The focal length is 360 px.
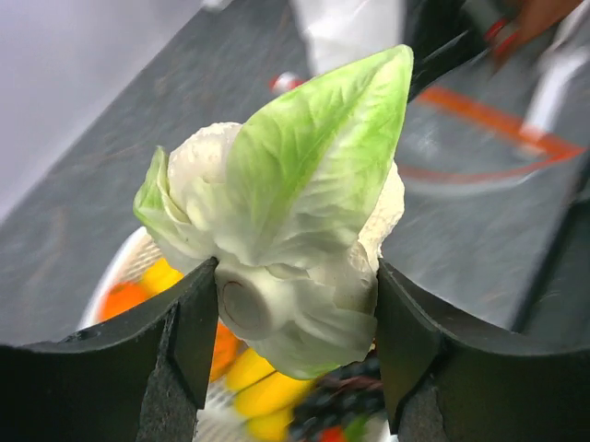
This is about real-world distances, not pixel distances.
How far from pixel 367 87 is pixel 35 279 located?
593 mm

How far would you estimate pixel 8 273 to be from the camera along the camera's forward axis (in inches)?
20.81

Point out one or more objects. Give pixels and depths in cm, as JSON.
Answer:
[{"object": "cabbage", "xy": [295, 211], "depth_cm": 11.2}]

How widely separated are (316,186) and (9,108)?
1.951 ft

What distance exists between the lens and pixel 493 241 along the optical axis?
1.613 ft

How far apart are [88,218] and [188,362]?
1.760 feet

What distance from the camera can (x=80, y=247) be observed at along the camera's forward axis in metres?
0.534

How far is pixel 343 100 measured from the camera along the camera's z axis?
10.8 cm

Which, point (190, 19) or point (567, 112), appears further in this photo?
point (190, 19)

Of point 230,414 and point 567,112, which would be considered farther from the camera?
point 567,112

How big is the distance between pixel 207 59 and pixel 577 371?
2.283ft

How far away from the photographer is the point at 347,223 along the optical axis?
11.4 cm

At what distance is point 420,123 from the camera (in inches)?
22.08

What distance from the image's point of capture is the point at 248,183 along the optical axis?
0.116 m

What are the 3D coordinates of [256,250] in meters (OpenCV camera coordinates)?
(-0.015, 0.010, 0.121)

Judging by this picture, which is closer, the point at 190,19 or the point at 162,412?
the point at 162,412

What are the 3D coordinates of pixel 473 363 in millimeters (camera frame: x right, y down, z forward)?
(30, 24, 61)

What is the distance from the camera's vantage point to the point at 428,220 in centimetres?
50.8
